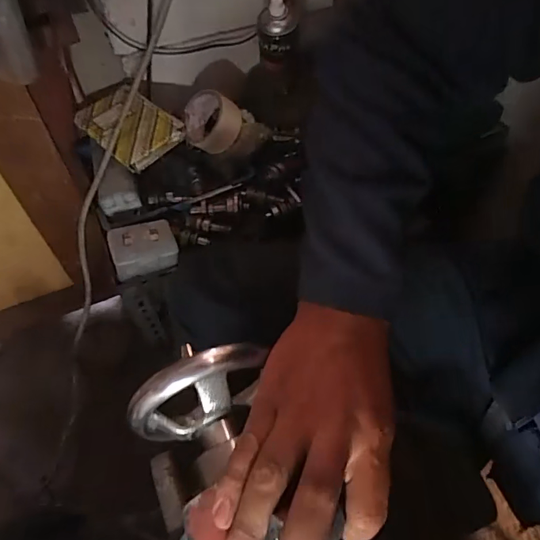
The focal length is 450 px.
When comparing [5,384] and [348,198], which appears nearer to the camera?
[348,198]

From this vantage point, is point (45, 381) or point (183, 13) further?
point (45, 381)

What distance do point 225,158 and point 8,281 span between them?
2.202 feet

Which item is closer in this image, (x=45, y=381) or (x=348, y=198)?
(x=348, y=198)

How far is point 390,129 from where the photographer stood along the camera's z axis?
31.2cm

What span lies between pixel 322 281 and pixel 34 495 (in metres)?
0.944

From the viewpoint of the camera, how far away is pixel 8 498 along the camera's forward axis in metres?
0.923

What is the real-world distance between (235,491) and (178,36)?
2.698ft

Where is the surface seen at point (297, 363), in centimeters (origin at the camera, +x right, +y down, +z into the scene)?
(1.7, 5.7, 27.4)

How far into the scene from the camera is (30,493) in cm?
94.5

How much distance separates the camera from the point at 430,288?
457mm

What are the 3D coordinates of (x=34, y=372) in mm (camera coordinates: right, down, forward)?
(-609, 264, 1158)

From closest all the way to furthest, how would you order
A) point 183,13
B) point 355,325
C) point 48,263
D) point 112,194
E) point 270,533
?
point 270,533 → point 355,325 → point 112,194 → point 183,13 → point 48,263

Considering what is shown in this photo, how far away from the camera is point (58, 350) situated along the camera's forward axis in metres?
1.185

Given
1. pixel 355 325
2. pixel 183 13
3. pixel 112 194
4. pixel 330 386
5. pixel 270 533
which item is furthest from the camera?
pixel 183 13

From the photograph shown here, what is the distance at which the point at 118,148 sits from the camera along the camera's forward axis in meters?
0.675

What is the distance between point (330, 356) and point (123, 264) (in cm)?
41.5

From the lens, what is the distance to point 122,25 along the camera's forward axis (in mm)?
708

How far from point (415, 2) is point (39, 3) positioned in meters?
0.495

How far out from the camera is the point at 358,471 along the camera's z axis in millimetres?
242

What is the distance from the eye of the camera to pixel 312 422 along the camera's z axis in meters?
0.244

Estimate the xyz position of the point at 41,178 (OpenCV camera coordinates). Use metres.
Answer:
(-0.450, -0.180, 0.884)

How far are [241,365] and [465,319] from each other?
27.3cm
